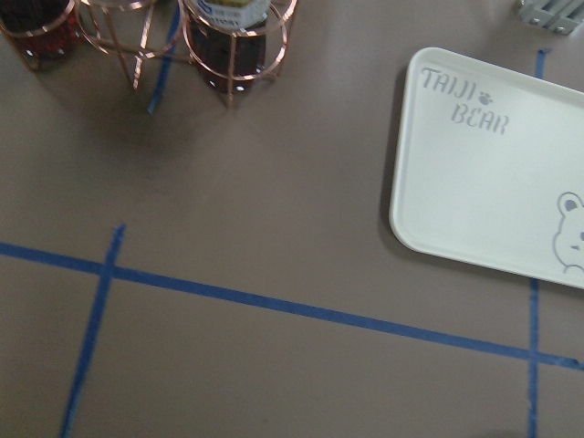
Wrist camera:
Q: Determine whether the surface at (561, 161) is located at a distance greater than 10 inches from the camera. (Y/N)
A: Y
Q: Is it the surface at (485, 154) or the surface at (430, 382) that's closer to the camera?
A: The surface at (430, 382) is closer.
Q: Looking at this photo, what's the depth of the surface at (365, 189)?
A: Looks like 16.4 inches.
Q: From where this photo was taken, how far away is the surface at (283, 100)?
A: It's about 16.6 inches away.
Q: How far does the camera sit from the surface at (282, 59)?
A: Approximately 16.9 inches.
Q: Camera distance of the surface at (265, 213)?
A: Roughly 15.5 inches from the viewpoint.
